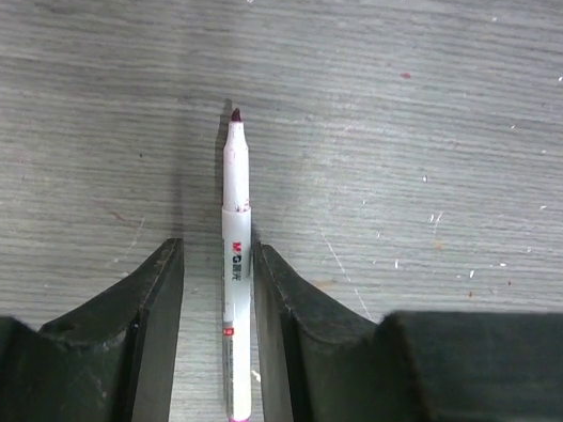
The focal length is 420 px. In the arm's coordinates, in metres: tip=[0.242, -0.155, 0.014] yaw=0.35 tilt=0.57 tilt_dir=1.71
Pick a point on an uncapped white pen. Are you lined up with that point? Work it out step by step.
Uncapped white pen: at (237, 266)
Going straight down, the gripper lands at: (215, 247)
Gap right in the picture ≈ 0.008 m
Gap up in the picture ≈ -0.005 m
Picture right, in the arm's axes = (cos(yaw), sin(yaw)) = (cos(0.35), sin(0.35)) = (0.939, 0.343)
Picture up, in the arm's axes = (-sin(yaw), cos(yaw)) = (-0.343, 0.939)
Move = gap right × picture right + gap up × picture up = 0.008 × (0.939, 0.343) + (-0.005) × (-0.343, 0.939) = (0.009, -0.002) m
New position = tip + move = (0.242, -0.155) + (0.009, -0.002) = (0.251, -0.157) m
Length of the move = √(0.009² + (-0.002)²) = 0.009 m
Lined up (within 0.02 m)? 0.009 < 0.02, so yes
